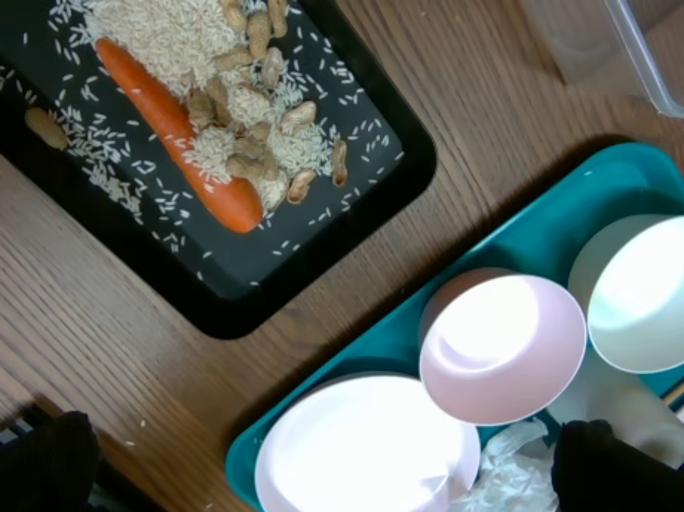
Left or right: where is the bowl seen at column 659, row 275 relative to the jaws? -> right
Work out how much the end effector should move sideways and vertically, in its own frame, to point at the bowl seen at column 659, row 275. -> Move the gripper 25.8 centimeters right and 9.5 centimeters down.
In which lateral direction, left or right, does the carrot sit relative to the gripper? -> Going by the photo, left.
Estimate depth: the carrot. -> Somewhere near 29.3 centimeters.
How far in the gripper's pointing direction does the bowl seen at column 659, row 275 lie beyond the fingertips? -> 25.9 centimeters or so.
